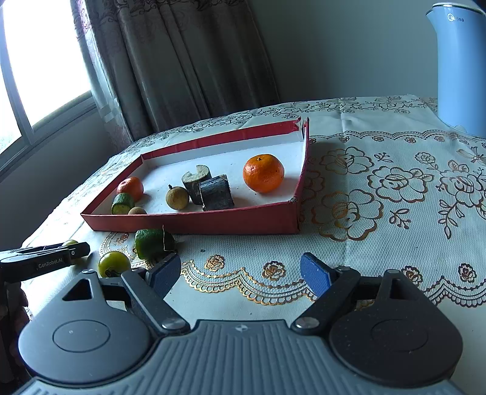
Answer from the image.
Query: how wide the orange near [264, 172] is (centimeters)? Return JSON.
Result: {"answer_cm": 4.3}
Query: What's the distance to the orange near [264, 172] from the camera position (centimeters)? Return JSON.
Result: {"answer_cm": 22.9}
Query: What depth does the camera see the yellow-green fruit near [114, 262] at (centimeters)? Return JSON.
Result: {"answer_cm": 18.7}
